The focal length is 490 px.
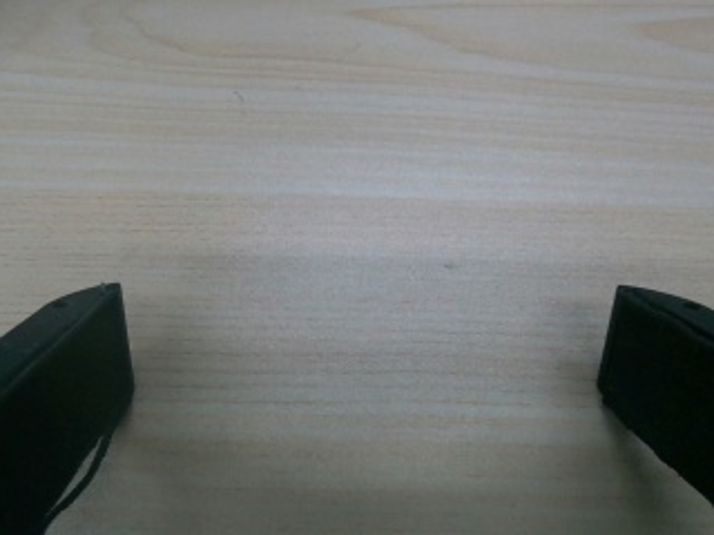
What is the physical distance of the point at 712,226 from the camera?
15.4 cm

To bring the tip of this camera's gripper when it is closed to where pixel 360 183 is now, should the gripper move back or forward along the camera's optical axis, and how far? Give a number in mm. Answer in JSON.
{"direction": "forward", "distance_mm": 37}

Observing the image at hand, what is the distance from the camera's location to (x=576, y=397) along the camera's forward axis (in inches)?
4.84

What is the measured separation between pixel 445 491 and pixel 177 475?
60 mm

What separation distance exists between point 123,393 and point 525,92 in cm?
16.0

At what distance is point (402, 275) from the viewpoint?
0.14 metres

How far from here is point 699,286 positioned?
0.469 ft

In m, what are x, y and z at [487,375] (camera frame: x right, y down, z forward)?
(0.032, 0.027, 0.123)

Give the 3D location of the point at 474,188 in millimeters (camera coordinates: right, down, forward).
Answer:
(36, -24, 152)

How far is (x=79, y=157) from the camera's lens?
146mm

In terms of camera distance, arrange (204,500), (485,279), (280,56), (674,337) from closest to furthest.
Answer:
(674,337)
(204,500)
(485,279)
(280,56)

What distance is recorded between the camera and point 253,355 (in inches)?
4.73

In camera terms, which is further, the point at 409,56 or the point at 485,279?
the point at 409,56

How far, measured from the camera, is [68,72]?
0.16 meters

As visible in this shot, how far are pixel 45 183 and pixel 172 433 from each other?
0.09 meters

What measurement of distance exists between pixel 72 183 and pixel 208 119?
0.05 meters

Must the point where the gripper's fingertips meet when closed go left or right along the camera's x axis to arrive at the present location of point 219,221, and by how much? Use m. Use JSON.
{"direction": "left", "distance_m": 0.040}

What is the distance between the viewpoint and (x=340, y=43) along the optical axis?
18.0cm

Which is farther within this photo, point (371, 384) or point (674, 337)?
point (371, 384)

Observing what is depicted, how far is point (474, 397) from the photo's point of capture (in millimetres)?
120

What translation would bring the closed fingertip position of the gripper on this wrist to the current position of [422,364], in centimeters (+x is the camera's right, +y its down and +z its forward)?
(1.6, 1.8, 1.0)

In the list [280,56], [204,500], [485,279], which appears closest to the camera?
[204,500]

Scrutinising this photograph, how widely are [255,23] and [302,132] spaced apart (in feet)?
0.19

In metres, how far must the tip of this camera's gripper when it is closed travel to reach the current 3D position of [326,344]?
0.02

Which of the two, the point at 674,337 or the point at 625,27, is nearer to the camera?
the point at 674,337

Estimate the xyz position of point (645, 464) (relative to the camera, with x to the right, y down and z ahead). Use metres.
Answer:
(0.055, 0.038, 0.096)

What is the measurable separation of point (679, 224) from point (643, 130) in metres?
0.04
